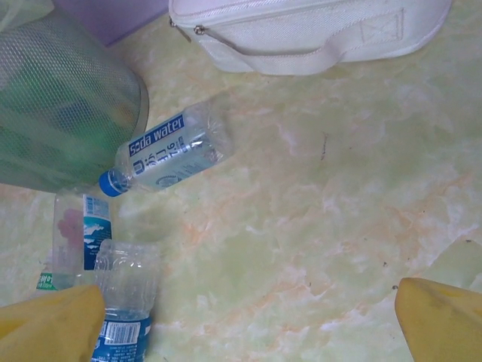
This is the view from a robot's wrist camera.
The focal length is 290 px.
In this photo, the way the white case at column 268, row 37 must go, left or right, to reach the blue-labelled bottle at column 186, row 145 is left.
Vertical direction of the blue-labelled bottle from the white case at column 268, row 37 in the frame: down
